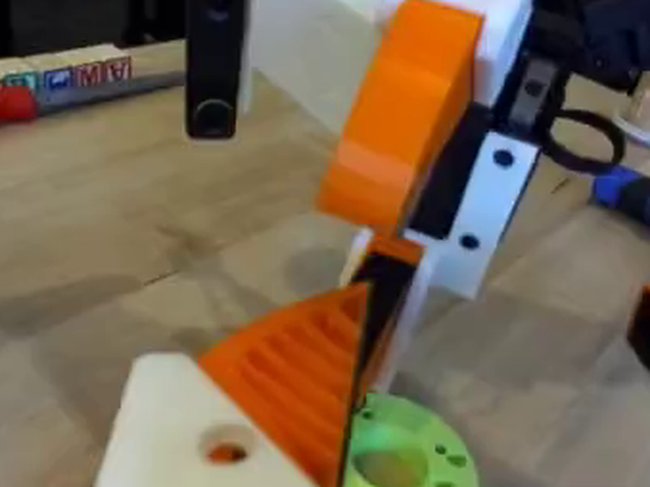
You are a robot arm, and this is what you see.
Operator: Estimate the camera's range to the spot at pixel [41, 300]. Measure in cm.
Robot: 40.1 cm
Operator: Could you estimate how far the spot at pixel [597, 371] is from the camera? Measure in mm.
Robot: 449 mm
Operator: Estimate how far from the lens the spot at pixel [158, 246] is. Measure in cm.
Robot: 46.5 cm
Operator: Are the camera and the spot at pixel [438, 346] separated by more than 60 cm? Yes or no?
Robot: no
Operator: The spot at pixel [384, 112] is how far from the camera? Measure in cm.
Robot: 15.5 cm
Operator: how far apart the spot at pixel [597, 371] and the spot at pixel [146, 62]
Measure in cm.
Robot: 51.3 cm
